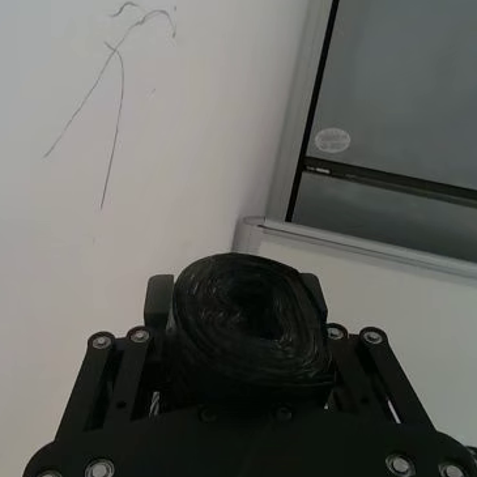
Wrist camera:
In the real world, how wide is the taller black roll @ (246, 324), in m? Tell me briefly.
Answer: The estimated width of the taller black roll @ (246, 324) is 0.044m.
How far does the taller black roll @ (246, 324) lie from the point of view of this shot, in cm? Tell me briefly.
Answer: Measured from the camera, the taller black roll @ (246, 324) is 15.2cm away.
